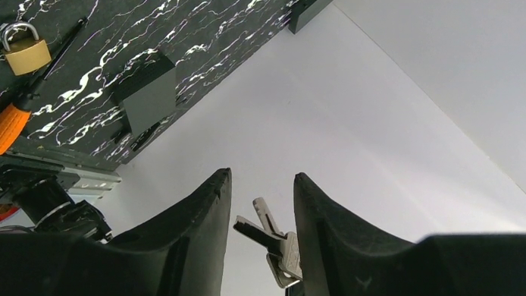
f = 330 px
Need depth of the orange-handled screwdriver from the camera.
354 millimeters

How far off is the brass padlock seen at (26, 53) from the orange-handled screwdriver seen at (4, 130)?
104 millimeters

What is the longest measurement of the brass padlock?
50 millimeters

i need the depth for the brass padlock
308 millimeters

